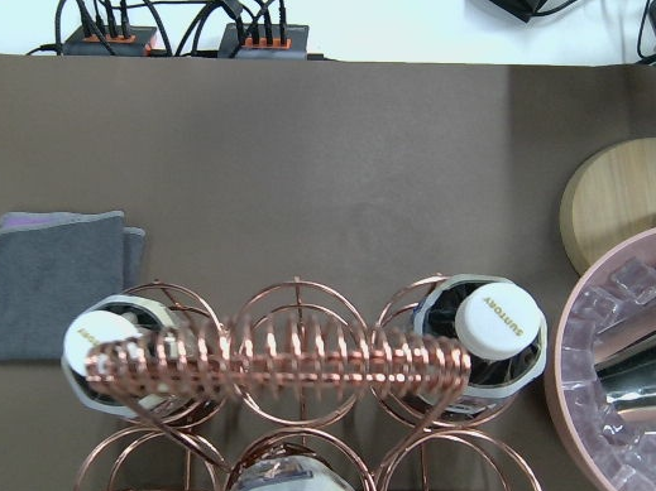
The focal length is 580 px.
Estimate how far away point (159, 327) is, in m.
0.303
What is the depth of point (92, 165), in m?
0.521
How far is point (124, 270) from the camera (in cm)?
48.3
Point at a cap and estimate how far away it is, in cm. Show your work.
Pixel: (497, 321)
Edge pixels: (470, 294), (523, 347)
Apparent size = √((523 − 470)² + (347 − 294)²) = 75 px
True size ≈ 3.1 cm
Distance = focal length × true size ÷ apparent size = 580 × 3.1 ÷ 75 = 24.0 cm
